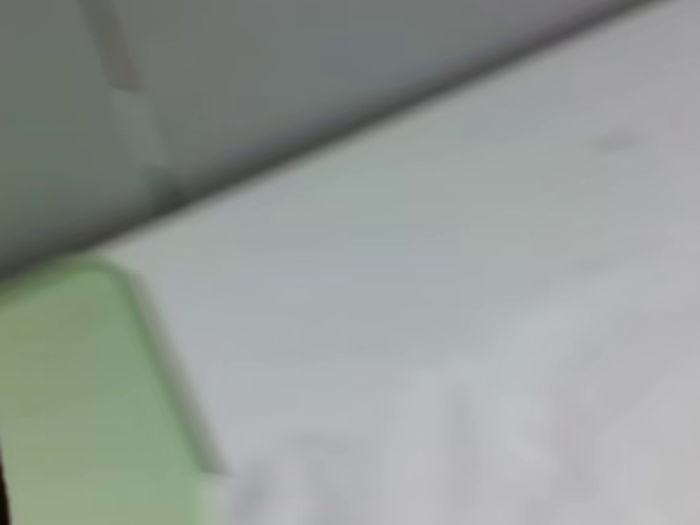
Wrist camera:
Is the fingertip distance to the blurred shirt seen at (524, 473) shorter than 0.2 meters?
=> no
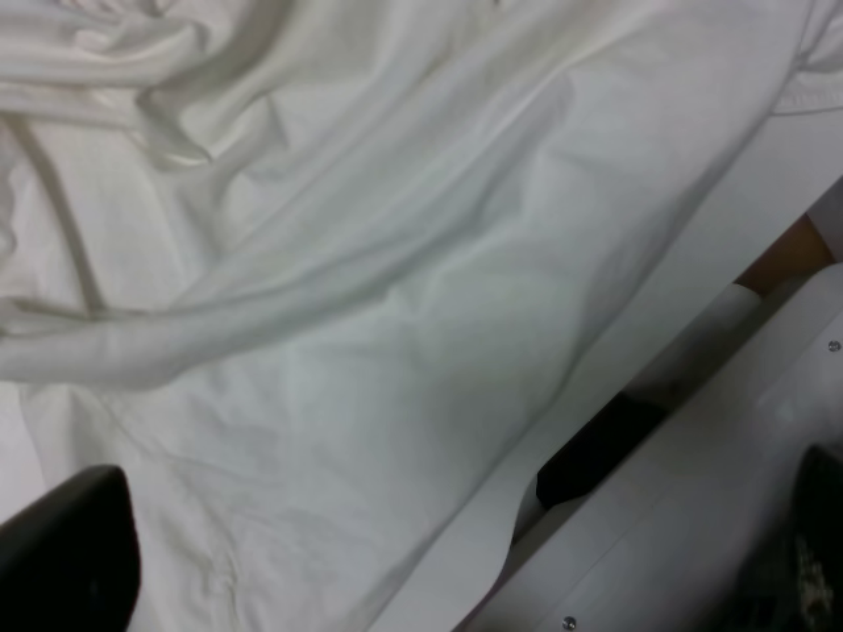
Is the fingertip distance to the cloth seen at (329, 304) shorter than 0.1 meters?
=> no
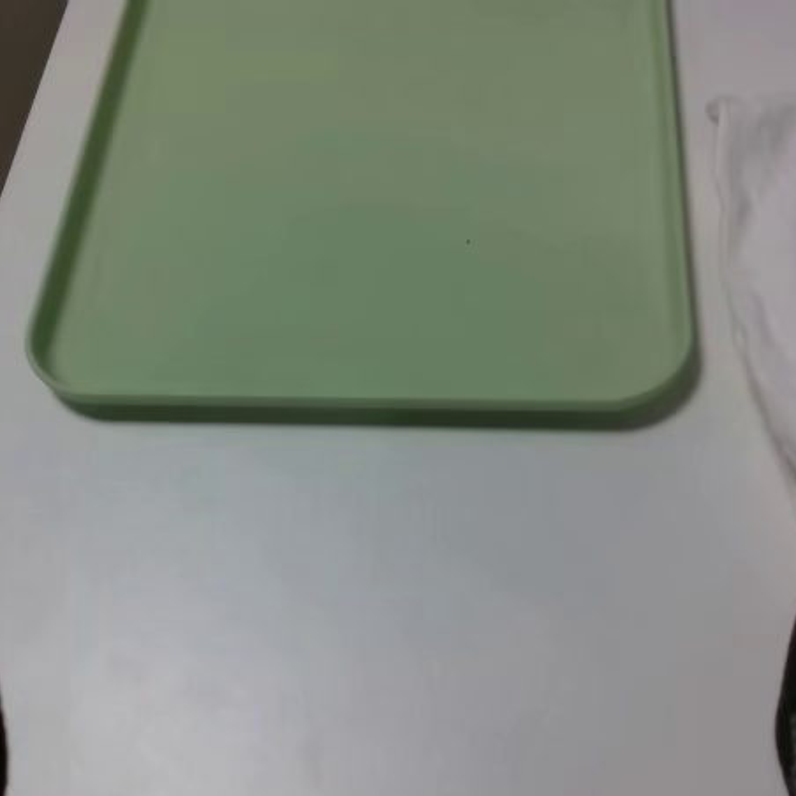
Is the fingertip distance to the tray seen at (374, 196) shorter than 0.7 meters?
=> yes
